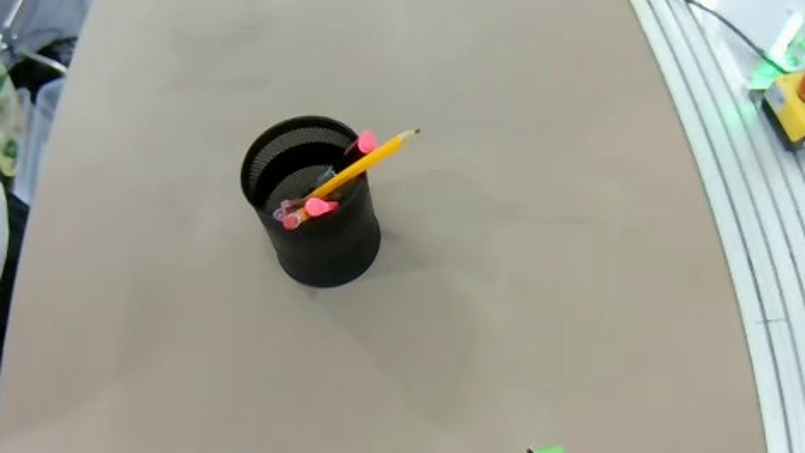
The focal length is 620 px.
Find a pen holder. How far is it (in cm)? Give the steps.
Position in the image: (329, 250)
Edge pixels: (289, 119), (329, 285)
Size in pixels = sqrt((329 - 289)^2 + (285 - 119)^2) = 171 px
Physical size: about 12.4 cm
Depth = focal length * physical size / size in pixels = 620 * 12.4 / 171 = 45.0 cm
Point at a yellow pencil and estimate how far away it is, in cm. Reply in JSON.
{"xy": [329, 185], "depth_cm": 36.1}
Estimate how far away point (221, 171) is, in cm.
51.7
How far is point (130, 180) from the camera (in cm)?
52.9
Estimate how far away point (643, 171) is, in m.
0.465
